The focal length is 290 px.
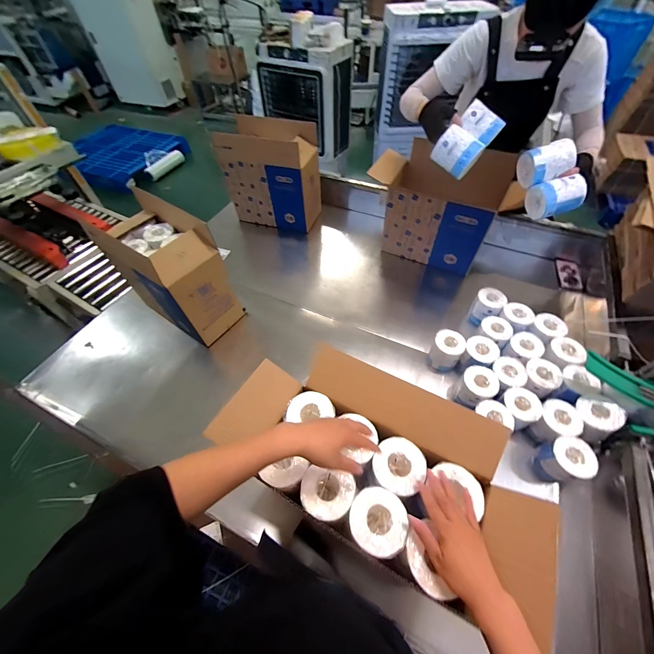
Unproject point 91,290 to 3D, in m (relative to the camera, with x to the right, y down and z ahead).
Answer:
(-1.438, -0.222, 1.756)

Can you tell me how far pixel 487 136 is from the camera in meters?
0.818

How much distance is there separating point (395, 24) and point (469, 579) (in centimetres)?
296.3

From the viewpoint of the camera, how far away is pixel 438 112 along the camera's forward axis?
851mm

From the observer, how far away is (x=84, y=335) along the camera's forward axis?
1237 millimetres

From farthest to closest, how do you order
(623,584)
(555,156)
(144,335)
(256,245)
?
(256,245) > (144,335) > (555,156) > (623,584)

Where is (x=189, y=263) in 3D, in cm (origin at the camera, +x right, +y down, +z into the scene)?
(-42.5, -19.7, 88.7)

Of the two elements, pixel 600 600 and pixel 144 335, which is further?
pixel 144 335

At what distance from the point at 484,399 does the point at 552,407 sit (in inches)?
7.58

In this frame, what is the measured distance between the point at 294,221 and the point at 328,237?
0.933ft

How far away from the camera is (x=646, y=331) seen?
0.988 metres

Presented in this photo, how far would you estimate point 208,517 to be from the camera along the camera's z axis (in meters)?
0.650

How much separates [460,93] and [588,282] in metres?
0.952

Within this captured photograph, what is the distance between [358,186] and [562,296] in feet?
3.667

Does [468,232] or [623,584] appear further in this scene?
[468,232]

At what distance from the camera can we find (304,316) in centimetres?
120.2

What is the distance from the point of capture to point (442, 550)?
16.75 inches

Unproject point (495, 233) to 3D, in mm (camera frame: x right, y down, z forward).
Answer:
(793, -438, 1351)

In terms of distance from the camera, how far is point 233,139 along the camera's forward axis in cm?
127.9

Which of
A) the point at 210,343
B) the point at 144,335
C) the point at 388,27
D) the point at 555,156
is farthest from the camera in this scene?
the point at 388,27

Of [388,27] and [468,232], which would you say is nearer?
[468,232]

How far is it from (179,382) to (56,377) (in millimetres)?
638

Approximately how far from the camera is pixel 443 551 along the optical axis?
0.425m
